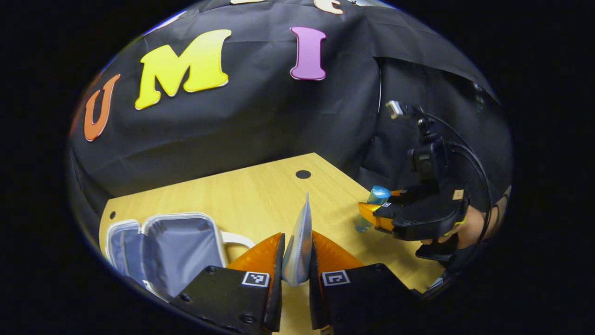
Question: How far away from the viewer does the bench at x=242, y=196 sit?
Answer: 408 mm

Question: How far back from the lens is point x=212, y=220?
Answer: 248 mm

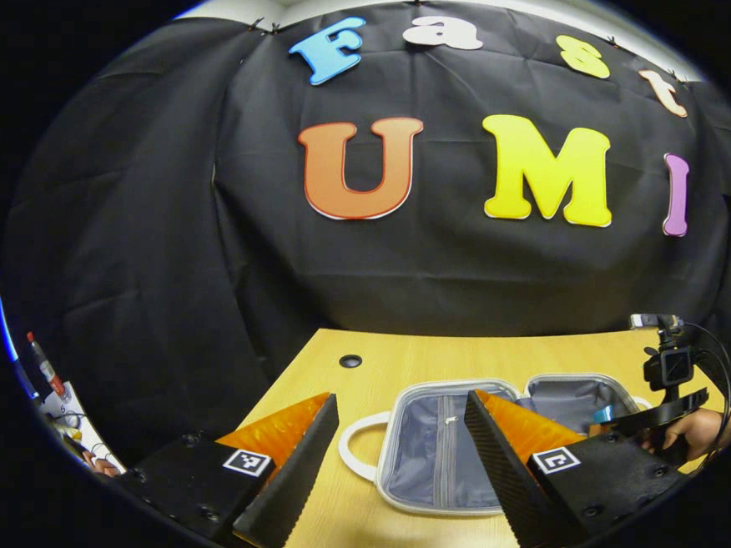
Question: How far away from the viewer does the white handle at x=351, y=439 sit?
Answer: 327 mm

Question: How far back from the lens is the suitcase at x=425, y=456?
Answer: 256 mm

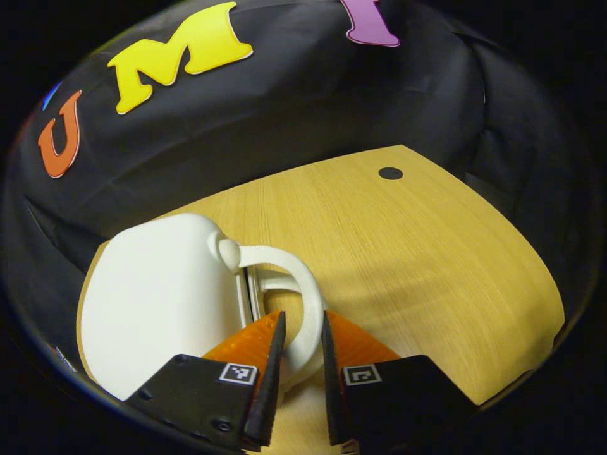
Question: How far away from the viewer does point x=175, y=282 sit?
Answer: 136 mm

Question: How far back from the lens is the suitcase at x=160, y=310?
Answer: 120 mm

